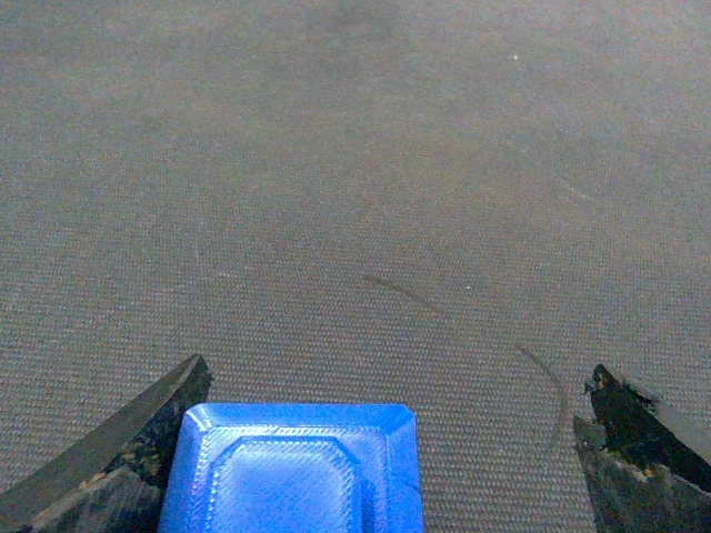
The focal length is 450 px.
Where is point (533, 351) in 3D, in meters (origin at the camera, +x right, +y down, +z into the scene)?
(0.068, 0.030, 0.183)

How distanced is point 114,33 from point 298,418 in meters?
0.39

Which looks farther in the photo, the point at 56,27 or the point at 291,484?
the point at 56,27

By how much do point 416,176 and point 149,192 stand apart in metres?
0.14

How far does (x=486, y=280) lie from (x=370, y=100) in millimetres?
166

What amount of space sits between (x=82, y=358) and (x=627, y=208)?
10.70 inches

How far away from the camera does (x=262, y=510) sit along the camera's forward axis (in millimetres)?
66

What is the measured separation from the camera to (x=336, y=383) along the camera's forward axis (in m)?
0.17

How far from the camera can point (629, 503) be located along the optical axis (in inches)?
3.16

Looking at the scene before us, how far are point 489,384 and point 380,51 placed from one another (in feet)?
0.96

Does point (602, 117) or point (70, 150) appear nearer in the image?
point (70, 150)

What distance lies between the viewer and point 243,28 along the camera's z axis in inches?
14.53

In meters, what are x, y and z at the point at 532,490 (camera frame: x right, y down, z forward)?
(0.055, 0.071, 0.148)

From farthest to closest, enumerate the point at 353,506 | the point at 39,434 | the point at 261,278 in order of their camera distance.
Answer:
the point at 261,278, the point at 39,434, the point at 353,506

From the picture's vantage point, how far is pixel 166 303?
18.7 centimetres

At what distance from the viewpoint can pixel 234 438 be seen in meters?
0.07

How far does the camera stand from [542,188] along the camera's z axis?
0.831 ft

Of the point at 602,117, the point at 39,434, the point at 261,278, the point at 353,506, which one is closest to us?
the point at 353,506

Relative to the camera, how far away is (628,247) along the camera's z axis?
8.92 inches

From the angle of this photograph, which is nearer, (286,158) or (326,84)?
(286,158)

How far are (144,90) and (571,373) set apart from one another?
30.5 cm

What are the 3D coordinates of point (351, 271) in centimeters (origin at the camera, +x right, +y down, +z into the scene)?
(-0.7, -0.3, 20.4)

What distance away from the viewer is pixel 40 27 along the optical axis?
0.35 meters
